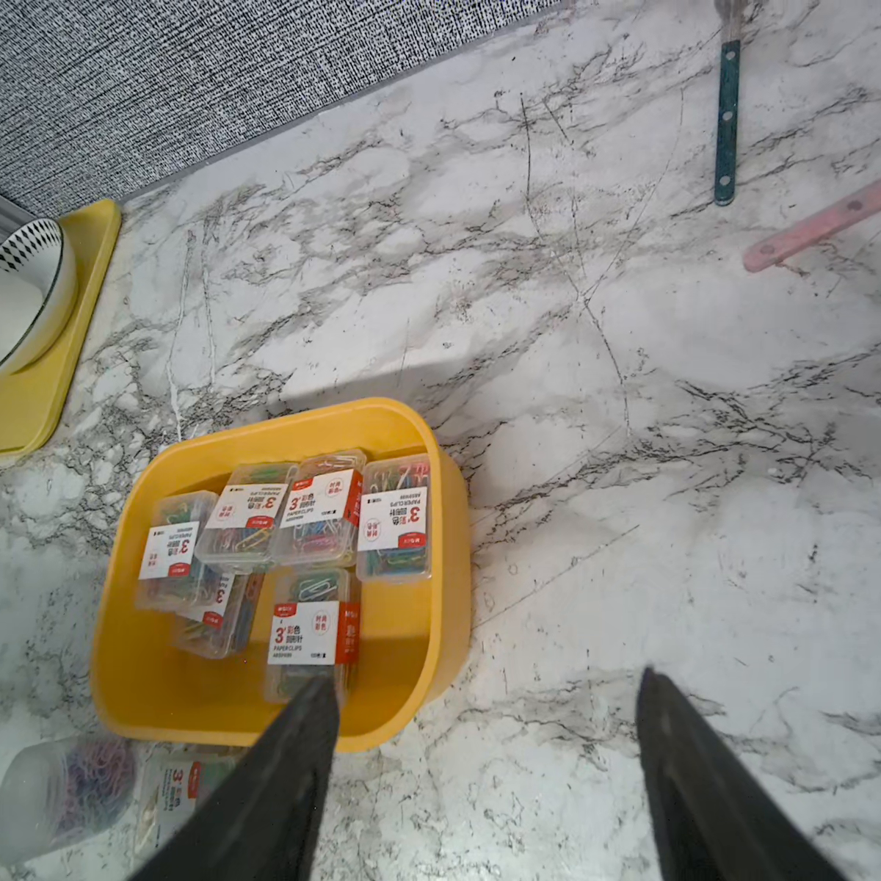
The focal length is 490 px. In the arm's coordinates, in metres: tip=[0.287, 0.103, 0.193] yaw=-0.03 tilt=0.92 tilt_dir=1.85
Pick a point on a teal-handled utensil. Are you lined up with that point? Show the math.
Teal-handled utensil: at (727, 122)
Spot straight below the gripper: (622, 674)
Error right in the picture ≈ 0.098 m
Error up in the picture ≈ 0.306 m
Picture right, in the arm's axes = (cos(yaw), sin(yaw)) = (cos(-0.03), sin(-0.03)) = (1.000, -0.030)
Picture up, in the arm's axes = (-sin(yaw), cos(yaw)) = (0.030, 1.000)
Move = error right * picture right + error up * picture up = 0.098 * (1.000, -0.030) + 0.306 * (0.030, 1.000) = (0.107, 0.303) m
New position = tip + move = (0.287, 0.103) + (0.107, 0.303) = (0.394, 0.406) m
Length of the move = sqrt(0.107^2 + 0.303^2) = 0.321 m
Lined up (within 0.02 m)? 0.321 >= 0.02, so no
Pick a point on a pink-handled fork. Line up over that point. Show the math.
Pink-handled fork: at (868, 197)
Spot straight below the gripper: (622, 674)
Error right in the picture ≈ 0.155 m
Error up in the picture ≈ 0.225 m
Picture right, in the arm's axes = (cos(yaw), sin(yaw)) = (cos(-0.03), sin(-0.03)) = (1.000, -0.030)
Picture up, in the arm's axes = (-sin(yaw), cos(yaw)) = (0.030, 1.000)
Move = error right * picture right + error up * picture up = 0.155 * (1.000, -0.030) + 0.225 * (0.030, 1.000) = (0.162, 0.220) m
New position = tip + move = (0.287, 0.103) + (0.162, 0.220) = (0.449, 0.323) m
Length of the move = sqrt(0.162^2 + 0.220^2) = 0.273 m
Lined up already (within 0.02 m)? 0.273 >= 0.02, so no
